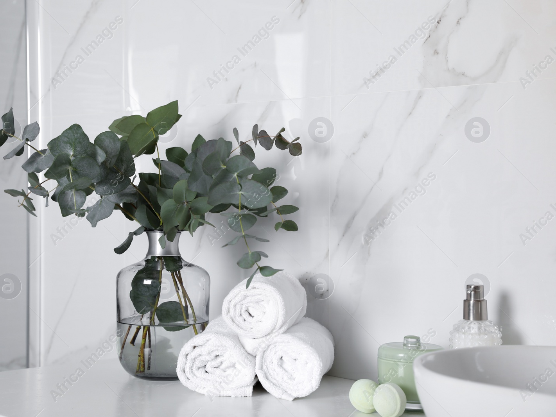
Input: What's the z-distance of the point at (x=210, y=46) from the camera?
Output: 1.69 m.
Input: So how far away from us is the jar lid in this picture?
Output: 1.32 m.
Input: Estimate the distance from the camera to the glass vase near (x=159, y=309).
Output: 1.48 m.
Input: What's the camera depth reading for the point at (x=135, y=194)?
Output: 1.46 m.
